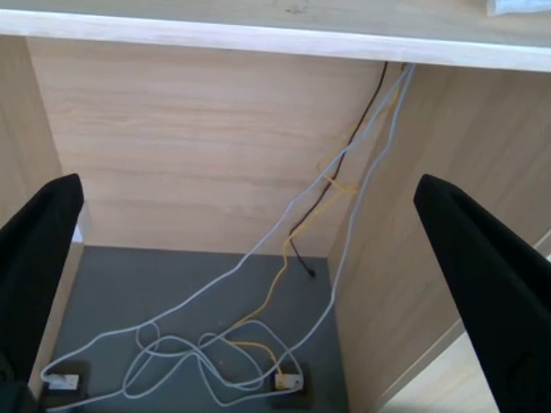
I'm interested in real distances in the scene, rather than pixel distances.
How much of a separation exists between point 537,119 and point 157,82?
0.69 meters

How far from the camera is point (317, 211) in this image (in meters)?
1.26

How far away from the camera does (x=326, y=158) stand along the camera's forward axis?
1124 mm

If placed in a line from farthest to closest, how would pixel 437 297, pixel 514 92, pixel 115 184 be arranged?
1. pixel 115 184
2. pixel 437 297
3. pixel 514 92

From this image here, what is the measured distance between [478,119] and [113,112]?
0.73 metres

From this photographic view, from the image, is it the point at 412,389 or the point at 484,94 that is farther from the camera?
the point at 412,389

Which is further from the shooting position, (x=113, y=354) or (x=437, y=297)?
(x=113, y=354)

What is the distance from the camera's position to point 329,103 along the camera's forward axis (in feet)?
3.28

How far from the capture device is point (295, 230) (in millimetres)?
1322

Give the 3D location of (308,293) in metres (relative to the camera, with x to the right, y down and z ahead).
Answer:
(0.097, 0.265, 1.345)

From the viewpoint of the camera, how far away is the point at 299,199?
1228 mm

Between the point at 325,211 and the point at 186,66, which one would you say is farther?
the point at 325,211

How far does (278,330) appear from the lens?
49.66 inches

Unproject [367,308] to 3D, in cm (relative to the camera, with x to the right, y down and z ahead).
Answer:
(21.9, 24.7, 109.4)

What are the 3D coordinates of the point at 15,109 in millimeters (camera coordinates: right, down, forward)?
(-514, -191, 814)

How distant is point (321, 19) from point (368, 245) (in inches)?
33.37

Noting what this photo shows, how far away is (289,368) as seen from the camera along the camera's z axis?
1.20 metres

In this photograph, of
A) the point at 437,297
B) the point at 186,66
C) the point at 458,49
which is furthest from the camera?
the point at 186,66

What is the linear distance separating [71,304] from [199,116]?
67.4cm

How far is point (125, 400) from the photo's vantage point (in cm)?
108.6

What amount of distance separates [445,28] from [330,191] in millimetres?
901

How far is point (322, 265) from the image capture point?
141.3 centimetres

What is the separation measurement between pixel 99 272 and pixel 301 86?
818 millimetres
